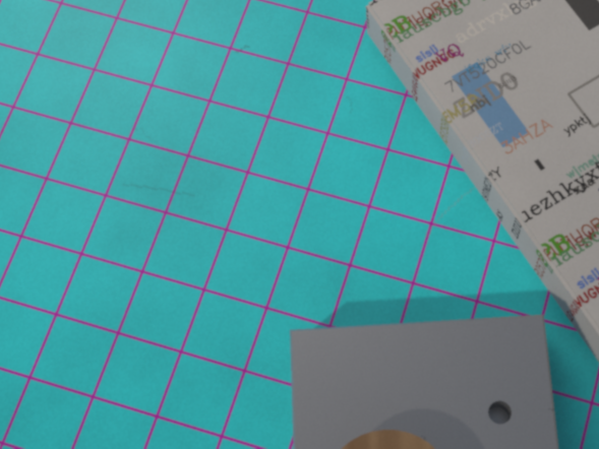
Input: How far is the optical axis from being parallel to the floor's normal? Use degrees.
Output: 20°.
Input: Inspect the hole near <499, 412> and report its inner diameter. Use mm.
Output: 6 mm.
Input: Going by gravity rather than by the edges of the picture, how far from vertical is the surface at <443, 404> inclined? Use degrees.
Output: 90°.
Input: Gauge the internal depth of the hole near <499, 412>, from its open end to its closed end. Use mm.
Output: 8 mm.
